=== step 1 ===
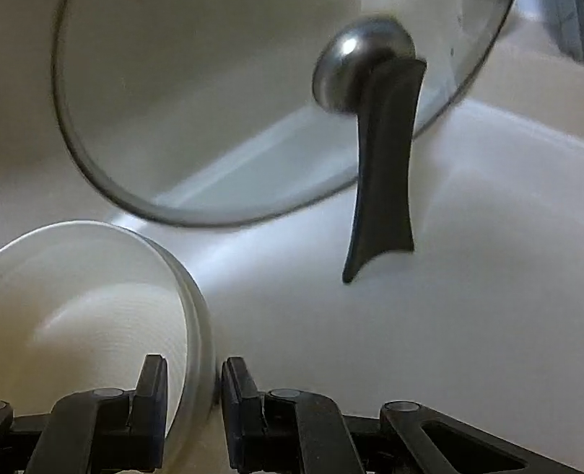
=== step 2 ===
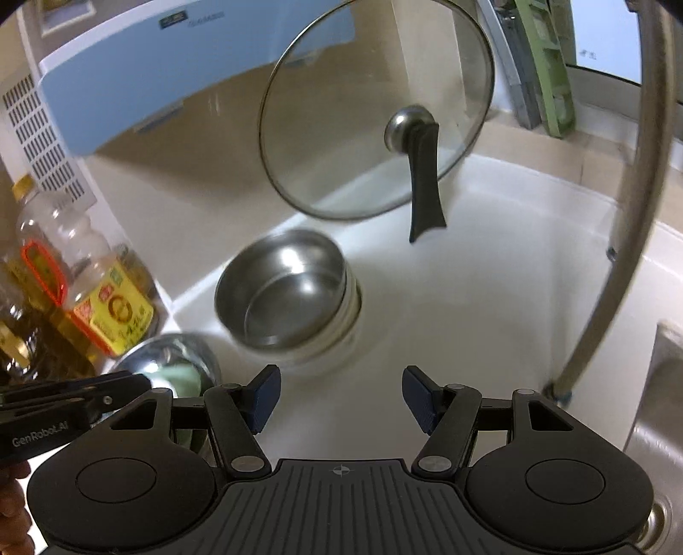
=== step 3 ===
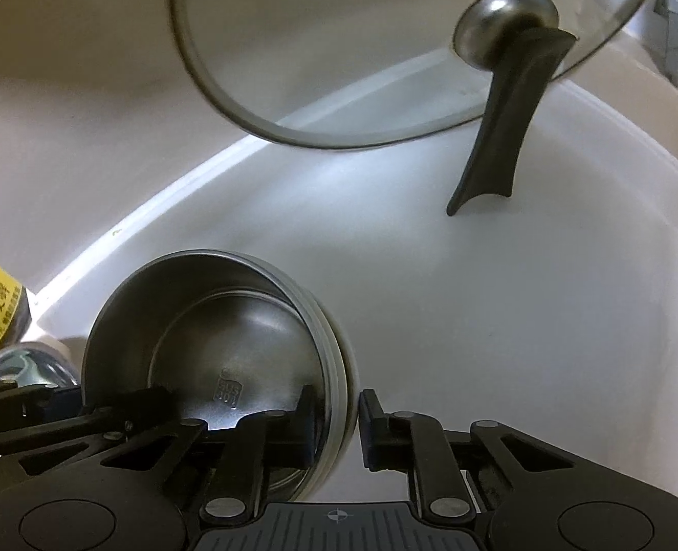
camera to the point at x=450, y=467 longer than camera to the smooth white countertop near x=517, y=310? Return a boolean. False
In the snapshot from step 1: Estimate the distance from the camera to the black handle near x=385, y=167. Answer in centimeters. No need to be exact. 32 cm
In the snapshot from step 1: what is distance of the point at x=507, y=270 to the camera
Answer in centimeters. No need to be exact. 37 cm
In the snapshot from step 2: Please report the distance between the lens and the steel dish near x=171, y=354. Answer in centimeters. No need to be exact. 32 cm
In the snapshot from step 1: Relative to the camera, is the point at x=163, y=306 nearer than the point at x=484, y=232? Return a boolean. True
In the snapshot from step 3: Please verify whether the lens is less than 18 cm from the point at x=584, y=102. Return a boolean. False
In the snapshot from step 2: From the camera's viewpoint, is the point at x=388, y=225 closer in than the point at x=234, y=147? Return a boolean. False
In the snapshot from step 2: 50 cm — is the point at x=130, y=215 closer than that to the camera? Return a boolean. True
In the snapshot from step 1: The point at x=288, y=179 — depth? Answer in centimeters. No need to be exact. 43 cm
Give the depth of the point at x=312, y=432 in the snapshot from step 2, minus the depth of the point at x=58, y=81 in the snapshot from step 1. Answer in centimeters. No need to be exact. 4 cm
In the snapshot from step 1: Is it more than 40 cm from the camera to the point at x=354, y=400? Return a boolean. False
